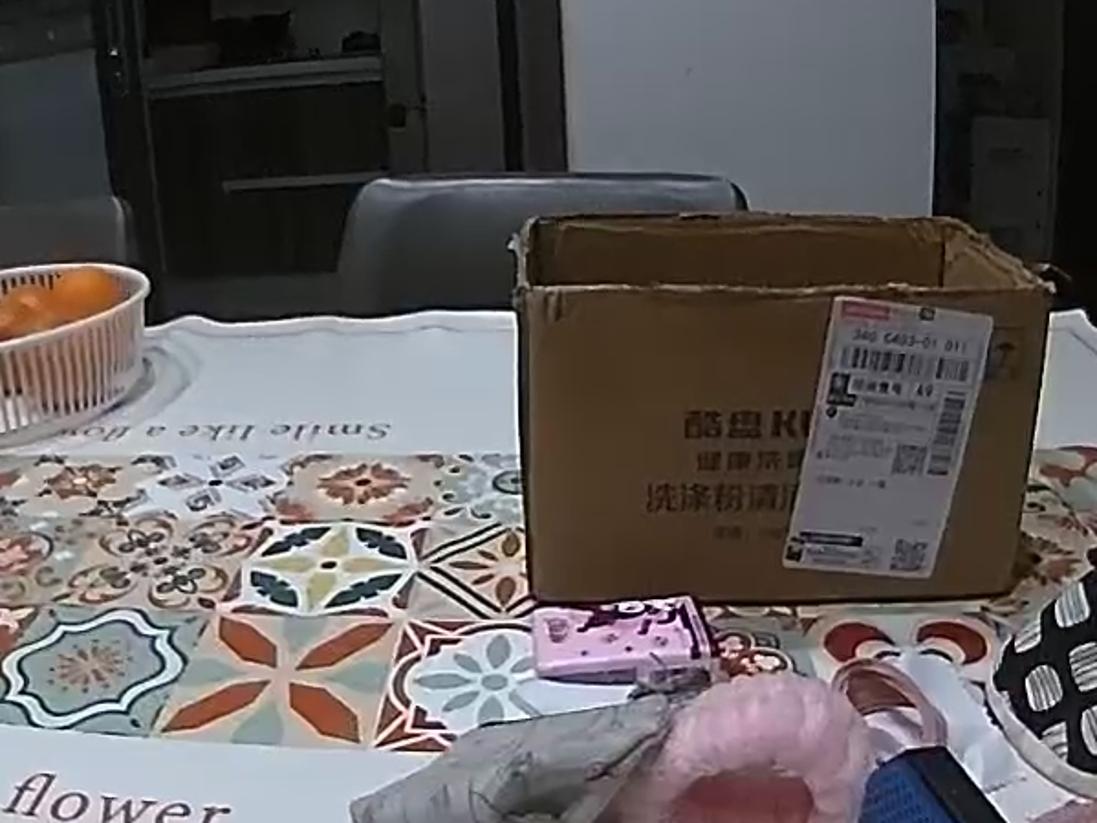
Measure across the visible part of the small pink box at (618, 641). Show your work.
Physical size ≈ 6.9 cm
Opposite edges: (533, 647), (710, 635)
Size in the image = √((710 − 533)² + (647 − 635)²) = 177 px
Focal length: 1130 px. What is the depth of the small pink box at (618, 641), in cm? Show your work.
Distance from the camera = focal length × physical size / size in the image = 1130 × 6.9 / 177 = 44.1 cm
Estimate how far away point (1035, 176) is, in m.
3.304
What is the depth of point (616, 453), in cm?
47.1
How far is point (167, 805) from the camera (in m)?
0.397
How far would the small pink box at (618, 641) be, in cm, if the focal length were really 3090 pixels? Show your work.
Distance from the camera = focal length × physical size / size in the image = 3090 × 6.9 / 177 = 120.5 cm
